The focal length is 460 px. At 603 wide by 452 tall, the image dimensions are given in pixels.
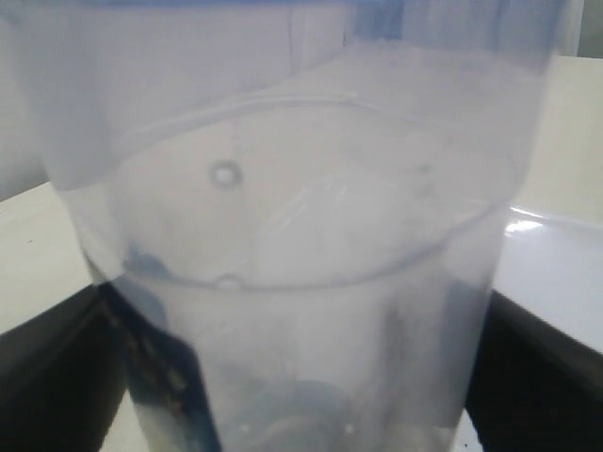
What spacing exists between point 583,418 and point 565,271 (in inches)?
8.03

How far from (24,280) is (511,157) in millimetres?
352

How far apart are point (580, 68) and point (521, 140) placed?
308 millimetres

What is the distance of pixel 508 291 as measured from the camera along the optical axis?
0.767ft

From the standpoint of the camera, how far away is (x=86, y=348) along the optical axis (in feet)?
0.270

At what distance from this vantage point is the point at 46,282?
25.9 cm

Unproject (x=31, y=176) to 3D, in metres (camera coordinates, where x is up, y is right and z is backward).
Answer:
(0.023, -0.217, -0.379)

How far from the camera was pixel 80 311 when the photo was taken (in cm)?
8.4

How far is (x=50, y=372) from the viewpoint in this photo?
0.234 ft

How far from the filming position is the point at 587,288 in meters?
0.234

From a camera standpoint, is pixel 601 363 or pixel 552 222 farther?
pixel 552 222

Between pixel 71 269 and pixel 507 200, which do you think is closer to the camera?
pixel 71 269

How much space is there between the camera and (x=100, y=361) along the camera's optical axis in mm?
88

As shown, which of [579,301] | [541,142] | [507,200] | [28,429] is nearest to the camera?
[28,429]

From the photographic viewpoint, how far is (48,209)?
0.337 m

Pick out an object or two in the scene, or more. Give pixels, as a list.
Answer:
- container (302, 235)

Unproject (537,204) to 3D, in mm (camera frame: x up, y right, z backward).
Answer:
(0, 158, -310)

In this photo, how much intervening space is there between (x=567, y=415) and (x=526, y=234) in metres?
0.230
